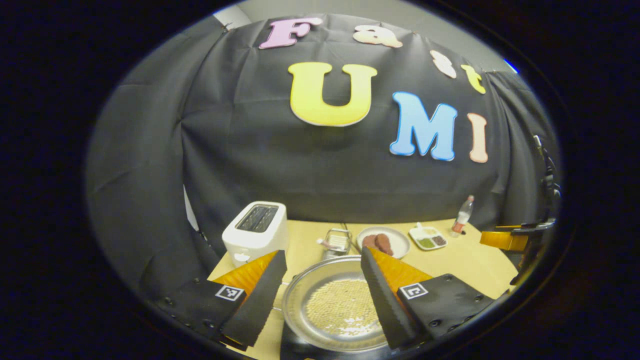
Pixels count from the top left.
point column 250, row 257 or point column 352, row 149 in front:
point column 250, row 257
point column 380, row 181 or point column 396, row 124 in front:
point column 396, row 124
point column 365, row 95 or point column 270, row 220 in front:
point column 270, row 220
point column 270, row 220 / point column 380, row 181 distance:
47.8 cm
